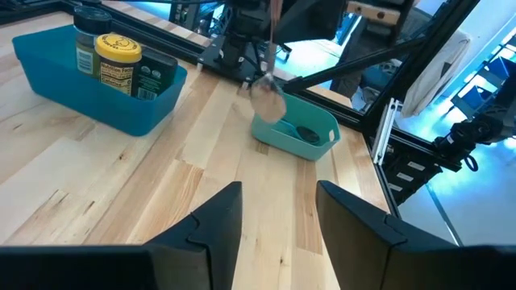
[request] Should a rope on the yellow-lidded jar be pulled rightwards to centre it in the frame?
[reply] yes
[request] If this photo were printed mirror-reversed across a two-page spread, which page would the yellow-lidded jar be on, right or left?
[reply] right
